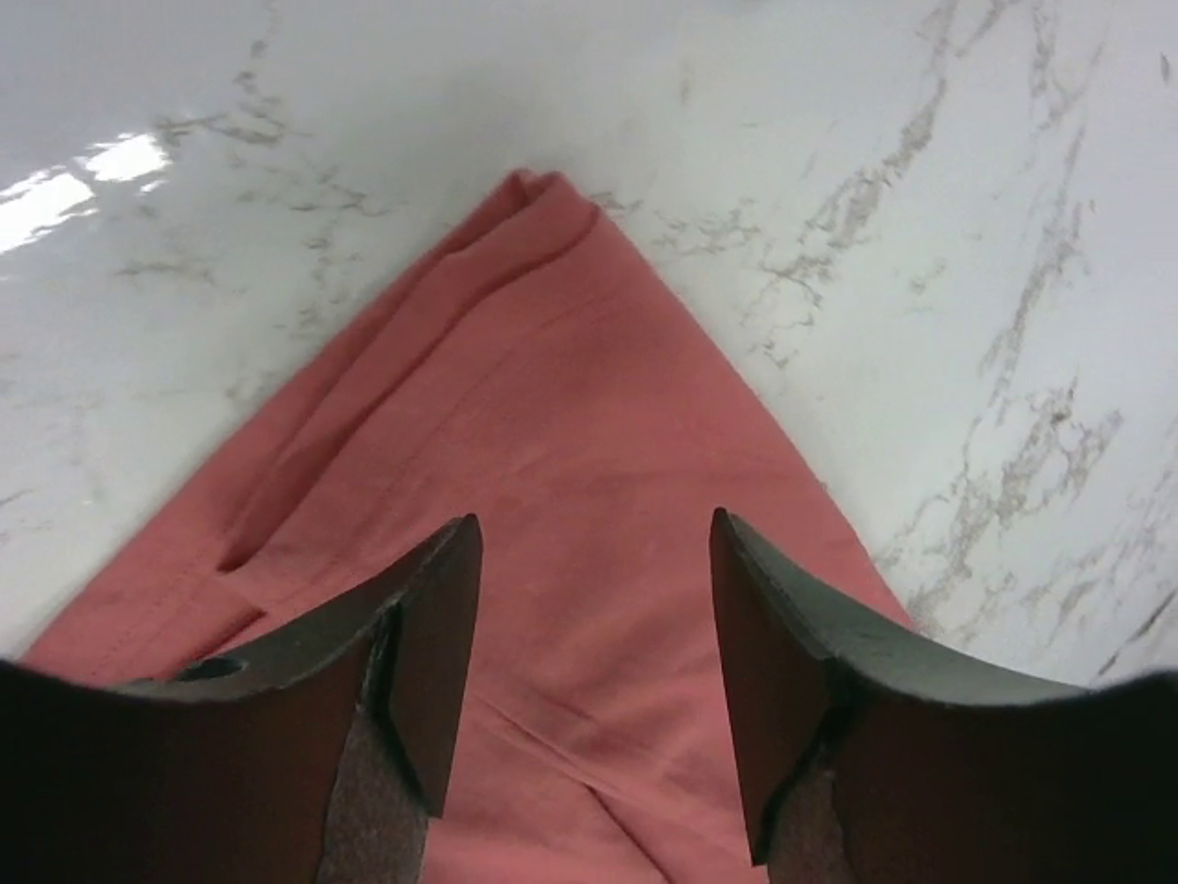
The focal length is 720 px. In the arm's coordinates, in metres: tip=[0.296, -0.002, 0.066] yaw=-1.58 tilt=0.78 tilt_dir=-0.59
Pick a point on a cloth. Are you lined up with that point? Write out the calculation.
Cloth: pixel (529, 385)
Where the gripper would land if it went straight down: (495, 469)
Error right in the image ≈ 0.010 m
Error up in the image ≈ 0.022 m
Image right, in the arm's axes = (cos(yaw), sin(yaw)) = (cos(-1.58), sin(-1.58)) = (-0.009, -1.000)
Image up, in the arm's axes = (-sin(yaw), cos(yaw)) = (1.000, -0.009)
Move = error right × image right + error up × image up = 0.010 × (-0.009, -1.000) + 0.022 × (1.000, -0.009) = (0.022, -0.010) m
Goal = tip + move = (0.296, -0.002) + (0.022, -0.010) = (0.318, -0.012) m
Length of the move = √(0.022² + (-0.010)²) = 0.024 m
Lined up (within 0.02 m)? 0.024 ≥ 0.02, so no
